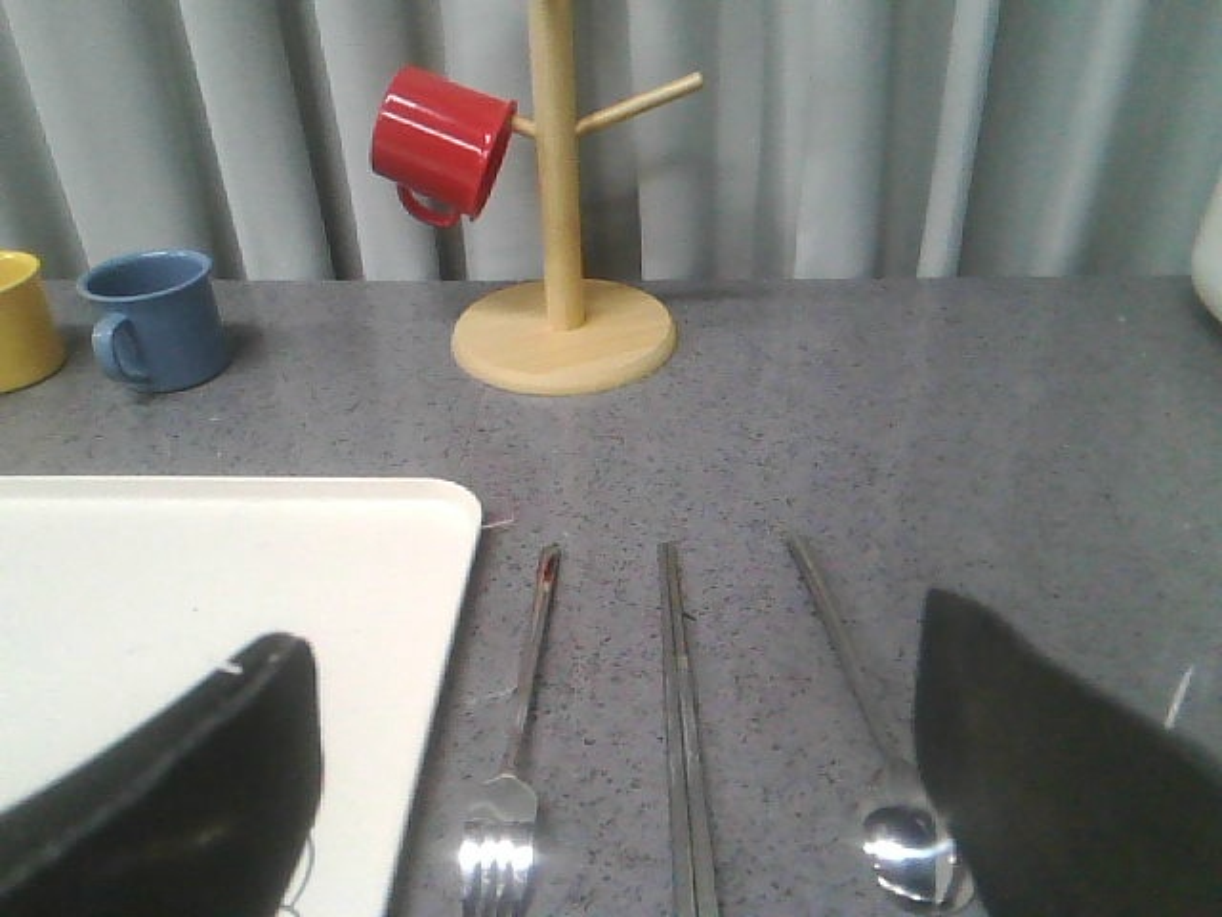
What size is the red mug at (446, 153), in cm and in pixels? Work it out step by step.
Real size ≈ 7.4 cm
Endpoints: (374, 128), (496, 171)
Apparent size = √((496 - 374)² + (171 - 128)²) = 129 px
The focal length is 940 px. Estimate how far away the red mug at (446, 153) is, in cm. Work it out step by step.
Depth = focal length · real size / apparent size = 940 · 7.4 / 129 = 53.9 cm
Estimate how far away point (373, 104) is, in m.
0.684
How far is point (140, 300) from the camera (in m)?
0.560
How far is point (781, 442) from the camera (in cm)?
52.6
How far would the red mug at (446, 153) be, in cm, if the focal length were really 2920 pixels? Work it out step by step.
Depth = focal length · real size / apparent size = 2920 · 7.4 / 129 = 167.5 cm
